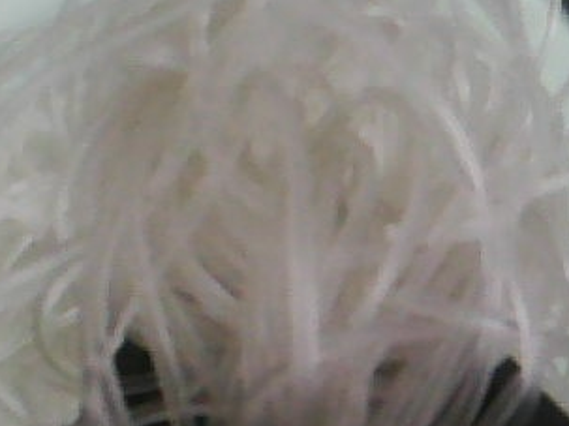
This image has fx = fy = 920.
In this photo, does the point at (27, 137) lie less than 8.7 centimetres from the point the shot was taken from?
No.
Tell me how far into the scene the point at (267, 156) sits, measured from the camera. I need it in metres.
Roughly 0.114 metres.
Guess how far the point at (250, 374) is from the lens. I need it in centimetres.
Its depth is about 9.9 centimetres.
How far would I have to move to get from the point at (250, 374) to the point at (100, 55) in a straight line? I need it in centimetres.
Looks like 7.3 centimetres.
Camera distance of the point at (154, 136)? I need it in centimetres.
Estimated at 12.4 centimetres.
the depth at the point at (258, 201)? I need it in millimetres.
The depth is 110 millimetres.
